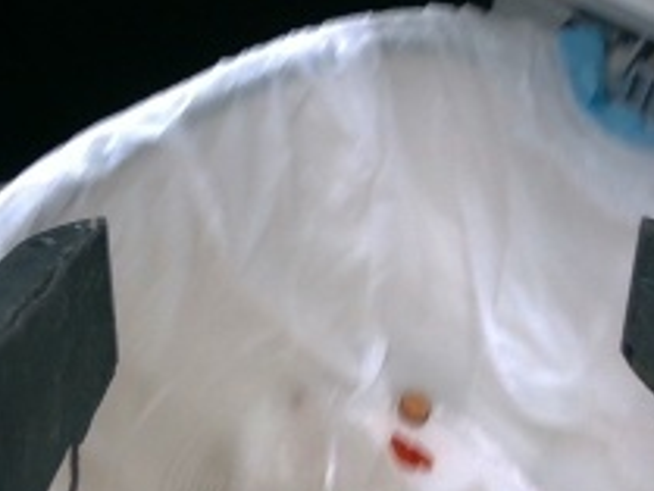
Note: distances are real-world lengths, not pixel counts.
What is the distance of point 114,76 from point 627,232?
1075 mm

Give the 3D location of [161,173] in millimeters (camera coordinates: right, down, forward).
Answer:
(-50, -22, 203)

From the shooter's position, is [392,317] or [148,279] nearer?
[148,279]

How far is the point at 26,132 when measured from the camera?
46.47 inches

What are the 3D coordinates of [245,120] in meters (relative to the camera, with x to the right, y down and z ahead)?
(-0.026, -0.040, 0.215)

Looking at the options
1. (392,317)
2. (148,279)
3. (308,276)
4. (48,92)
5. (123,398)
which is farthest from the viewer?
(48,92)

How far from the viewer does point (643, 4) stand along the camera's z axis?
0.181m

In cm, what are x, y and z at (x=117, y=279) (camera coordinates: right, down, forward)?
(-6.8, 1.1, 21.8)

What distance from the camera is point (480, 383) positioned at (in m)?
0.313

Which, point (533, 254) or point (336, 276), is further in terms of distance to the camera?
point (336, 276)

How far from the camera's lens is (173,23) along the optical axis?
0.988 meters

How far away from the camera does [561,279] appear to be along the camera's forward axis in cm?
24.0

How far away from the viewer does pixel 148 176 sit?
20.0 centimetres

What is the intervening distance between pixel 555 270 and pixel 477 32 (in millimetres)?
86

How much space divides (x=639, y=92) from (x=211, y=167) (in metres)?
0.129

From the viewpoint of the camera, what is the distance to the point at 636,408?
246mm

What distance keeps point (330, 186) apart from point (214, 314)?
67mm

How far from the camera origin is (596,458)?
0.898 ft

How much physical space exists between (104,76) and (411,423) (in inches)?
38.11

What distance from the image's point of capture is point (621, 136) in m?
0.190

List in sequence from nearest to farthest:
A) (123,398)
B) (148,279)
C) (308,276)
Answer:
(148,279)
(123,398)
(308,276)

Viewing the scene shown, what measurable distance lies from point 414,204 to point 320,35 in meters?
0.082

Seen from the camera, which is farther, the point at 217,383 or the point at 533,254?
the point at 217,383
